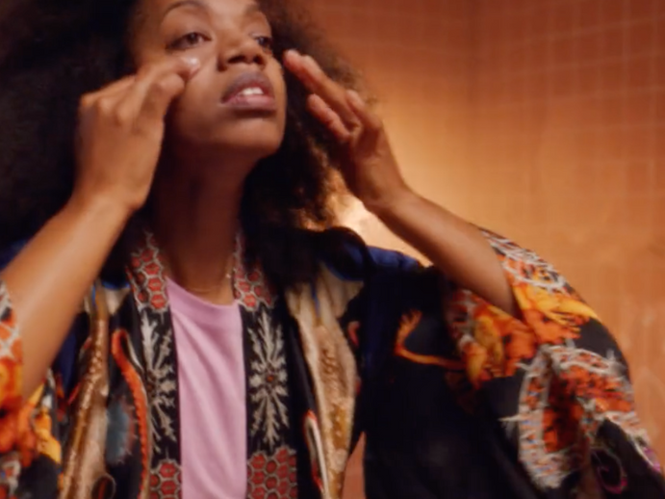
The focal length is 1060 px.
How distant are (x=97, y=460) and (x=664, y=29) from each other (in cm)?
201

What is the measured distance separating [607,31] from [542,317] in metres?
1.83

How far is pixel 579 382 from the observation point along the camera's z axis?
3.00 ft

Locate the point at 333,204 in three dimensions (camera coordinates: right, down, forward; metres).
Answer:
(0.00, -0.05, 1.11)

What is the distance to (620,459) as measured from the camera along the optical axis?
90 centimetres

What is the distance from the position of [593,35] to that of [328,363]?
6.32 ft

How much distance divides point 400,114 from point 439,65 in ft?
0.64

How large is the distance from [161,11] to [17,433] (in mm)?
403

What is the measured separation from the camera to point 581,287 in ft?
8.75

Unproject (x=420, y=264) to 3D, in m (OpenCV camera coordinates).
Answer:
(0.08, 0.01, 1.02)

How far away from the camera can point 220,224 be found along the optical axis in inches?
36.9

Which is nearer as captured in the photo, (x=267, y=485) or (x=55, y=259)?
(x=55, y=259)

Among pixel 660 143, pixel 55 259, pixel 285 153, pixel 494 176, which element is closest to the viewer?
pixel 55 259

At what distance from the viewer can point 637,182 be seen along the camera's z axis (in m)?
2.52

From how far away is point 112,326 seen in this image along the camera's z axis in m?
0.84

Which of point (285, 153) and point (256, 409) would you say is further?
point (285, 153)

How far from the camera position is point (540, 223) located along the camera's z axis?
2.81 m

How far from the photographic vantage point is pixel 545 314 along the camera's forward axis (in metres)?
0.94

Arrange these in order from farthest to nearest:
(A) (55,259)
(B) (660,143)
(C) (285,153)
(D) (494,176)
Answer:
1. (D) (494,176)
2. (B) (660,143)
3. (C) (285,153)
4. (A) (55,259)

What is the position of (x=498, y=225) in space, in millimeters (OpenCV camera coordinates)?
(459, -64, 2960)

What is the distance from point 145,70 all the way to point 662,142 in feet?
6.12

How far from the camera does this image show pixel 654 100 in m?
2.48

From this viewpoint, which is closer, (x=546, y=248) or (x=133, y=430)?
(x=133, y=430)
